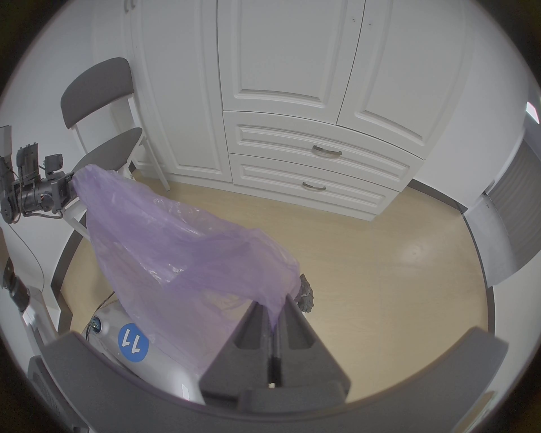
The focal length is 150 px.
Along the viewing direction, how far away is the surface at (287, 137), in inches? 19 in.
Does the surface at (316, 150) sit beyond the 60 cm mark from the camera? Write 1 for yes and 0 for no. 0
